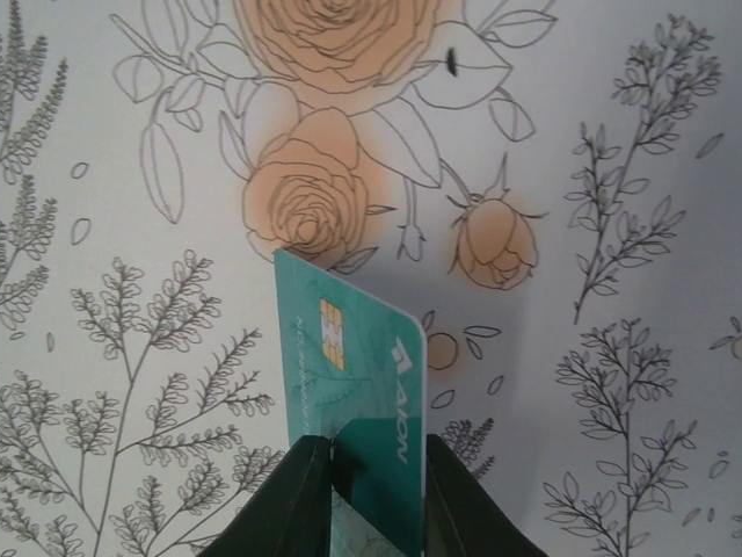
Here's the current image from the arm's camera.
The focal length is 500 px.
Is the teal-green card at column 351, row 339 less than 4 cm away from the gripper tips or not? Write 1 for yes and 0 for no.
1

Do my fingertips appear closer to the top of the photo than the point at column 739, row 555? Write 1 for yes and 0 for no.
1

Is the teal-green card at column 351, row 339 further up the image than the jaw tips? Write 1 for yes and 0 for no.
1

